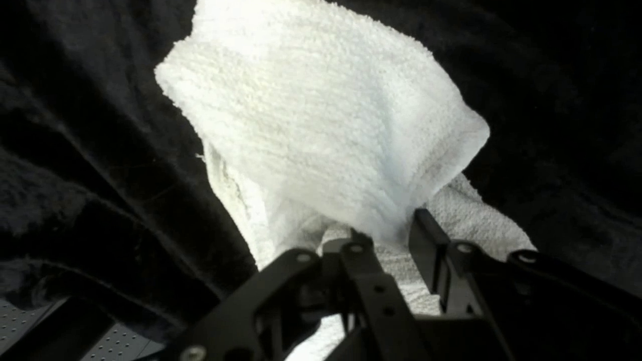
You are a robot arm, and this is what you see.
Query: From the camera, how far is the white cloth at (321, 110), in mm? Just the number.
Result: 150
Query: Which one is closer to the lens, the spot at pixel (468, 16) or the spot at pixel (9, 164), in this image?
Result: spot at pixel (468, 16)
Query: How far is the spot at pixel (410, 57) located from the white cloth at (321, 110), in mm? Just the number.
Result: 44
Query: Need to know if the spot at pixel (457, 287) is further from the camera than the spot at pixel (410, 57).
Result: No
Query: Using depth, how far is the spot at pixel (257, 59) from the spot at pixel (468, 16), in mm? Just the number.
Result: 90
